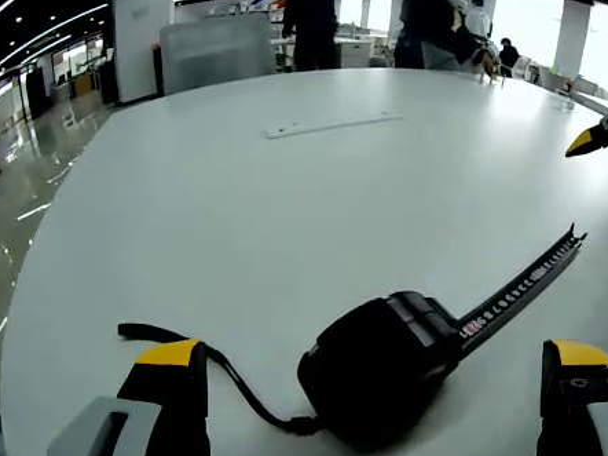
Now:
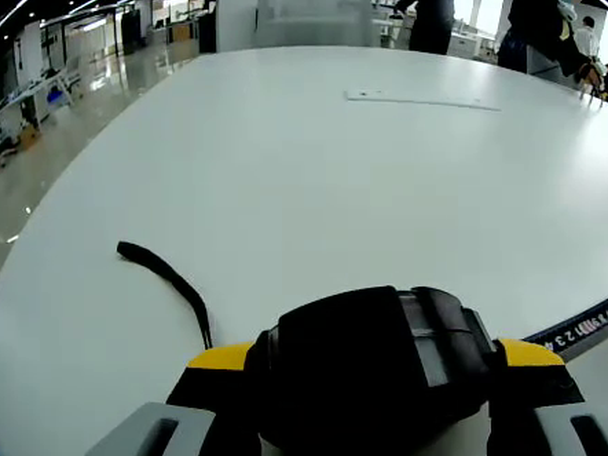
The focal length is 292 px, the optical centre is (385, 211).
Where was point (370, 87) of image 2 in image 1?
[286, 120]
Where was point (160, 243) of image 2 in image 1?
[154, 318]
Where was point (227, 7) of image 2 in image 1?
[126, 52]
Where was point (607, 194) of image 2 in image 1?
[522, 170]
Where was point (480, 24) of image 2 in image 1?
[371, 23]
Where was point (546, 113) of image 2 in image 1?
[452, 106]
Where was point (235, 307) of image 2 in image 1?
[249, 353]
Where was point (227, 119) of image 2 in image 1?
[165, 180]
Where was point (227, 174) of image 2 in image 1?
[189, 237]
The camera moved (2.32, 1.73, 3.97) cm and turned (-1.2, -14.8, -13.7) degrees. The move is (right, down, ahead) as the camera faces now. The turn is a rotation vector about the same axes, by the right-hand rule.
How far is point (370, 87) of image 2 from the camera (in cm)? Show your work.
Same point in image 1: (286, 120)
Lens distortion: too large to triangulate
Depth by eye ≈ 52.5 cm
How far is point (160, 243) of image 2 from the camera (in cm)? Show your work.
Same point in image 1: (154, 318)
Lens distortion: too large to triangulate
Depth by eye ≈ 18.0 cm
